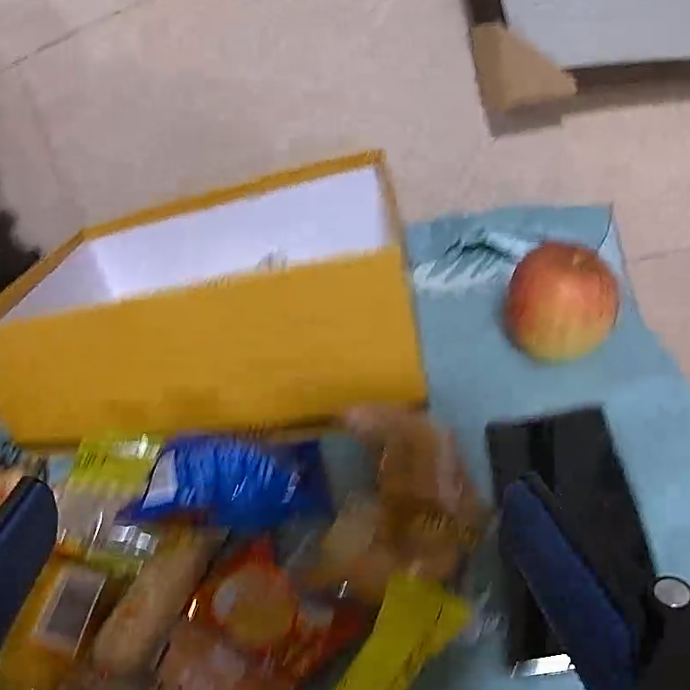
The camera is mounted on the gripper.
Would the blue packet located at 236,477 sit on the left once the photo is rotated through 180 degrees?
No.
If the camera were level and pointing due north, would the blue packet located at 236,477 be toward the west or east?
West.
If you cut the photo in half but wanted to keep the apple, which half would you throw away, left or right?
Left.
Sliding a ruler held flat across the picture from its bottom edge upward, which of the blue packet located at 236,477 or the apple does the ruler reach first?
The blue packet.
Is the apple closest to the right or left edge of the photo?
Right.
